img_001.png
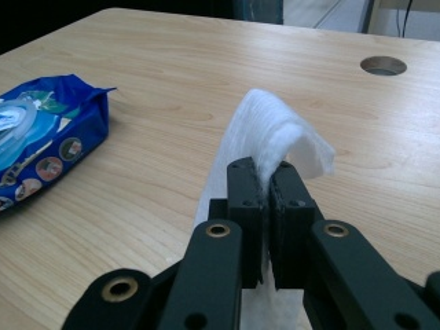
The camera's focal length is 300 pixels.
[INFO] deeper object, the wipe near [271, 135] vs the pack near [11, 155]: pack
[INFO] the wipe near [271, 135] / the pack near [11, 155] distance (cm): 23.8
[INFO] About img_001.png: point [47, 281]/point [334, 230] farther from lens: point [47, 281]
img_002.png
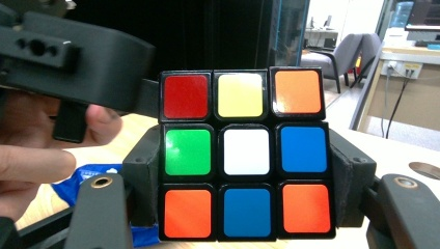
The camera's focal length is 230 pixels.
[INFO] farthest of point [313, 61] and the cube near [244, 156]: point [313, 61]
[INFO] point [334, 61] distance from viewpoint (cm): 294.5
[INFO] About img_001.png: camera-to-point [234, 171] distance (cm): 9.6
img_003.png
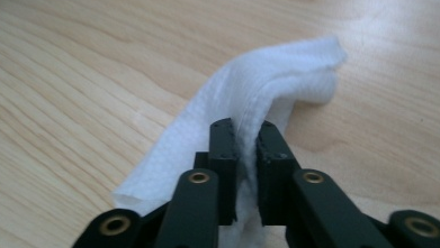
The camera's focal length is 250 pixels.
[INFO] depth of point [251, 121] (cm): 9.0
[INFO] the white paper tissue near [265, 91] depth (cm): 9.4
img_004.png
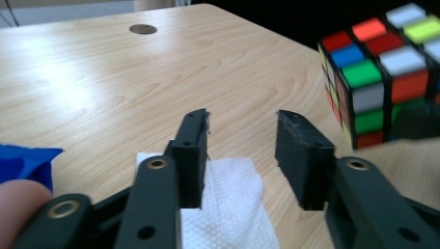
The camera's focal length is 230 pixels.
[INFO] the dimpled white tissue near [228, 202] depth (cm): 18.4
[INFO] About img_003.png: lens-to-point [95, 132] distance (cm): 12.5
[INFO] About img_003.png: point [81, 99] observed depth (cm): 13.4
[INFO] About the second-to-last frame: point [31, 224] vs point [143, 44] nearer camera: point [31, 224]
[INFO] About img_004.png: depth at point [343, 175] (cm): 6.7
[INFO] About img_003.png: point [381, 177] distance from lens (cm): 11.3
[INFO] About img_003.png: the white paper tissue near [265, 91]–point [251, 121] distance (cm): 1.3
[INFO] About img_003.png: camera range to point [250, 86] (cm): 9.8
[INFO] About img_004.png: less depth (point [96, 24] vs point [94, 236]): point [94, 236]
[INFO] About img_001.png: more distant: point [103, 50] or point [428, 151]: point [103, 50]
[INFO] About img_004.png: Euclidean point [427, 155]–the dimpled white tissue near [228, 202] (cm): 25.7
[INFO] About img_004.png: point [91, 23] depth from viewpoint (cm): 40.0
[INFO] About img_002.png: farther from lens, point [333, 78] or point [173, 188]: point [333, 78]
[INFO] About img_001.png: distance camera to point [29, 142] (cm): 25.4
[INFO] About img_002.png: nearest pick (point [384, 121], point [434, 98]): point [434, 98]
